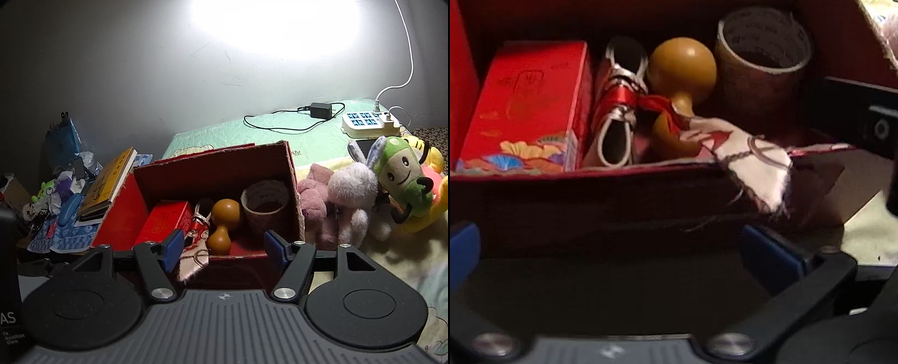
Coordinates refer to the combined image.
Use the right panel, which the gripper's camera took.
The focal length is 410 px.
Prompt: Measure how far the surface at x=552, y=310 and the carton at x=525, y=106 are from each other.
Response: 148 mm

Prompt: What distance separates the cloth at x=744, y=161 from the camera?
Response: 170 mm

Prompt: The gourd at x=679, y=90 — depth?
Response: 300 mm

Prompt: Next, the distance between the gourd at x=679, y=90 and the small shoe at x=618, y=102.
Response: 48 mm

Prompt: Work out how far the small shoe at x=618, y=102 is from the camera's viewpoint.
Response: 284 mm

Prompt: how far is the surface at x=580, y=178 from the cloth at x=744, y=161 in real life
Response: 70 mm

Prompt: Say whether the carton at x=525, y=106 is located less than 600 mm from the camera that shot this. (Y/N)
Response: Y

